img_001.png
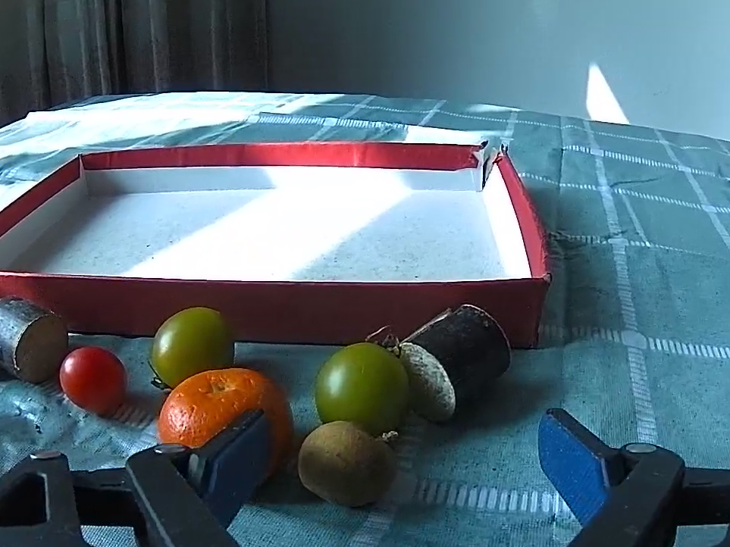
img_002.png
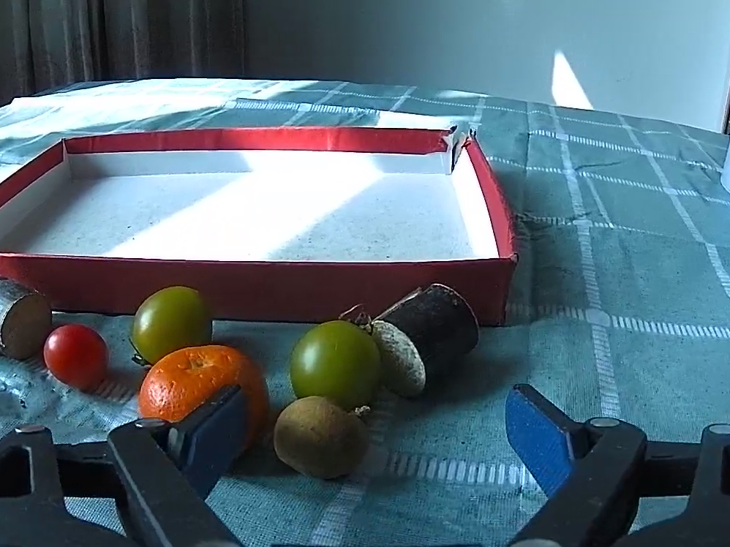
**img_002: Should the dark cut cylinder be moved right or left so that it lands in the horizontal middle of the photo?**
right

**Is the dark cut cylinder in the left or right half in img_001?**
left

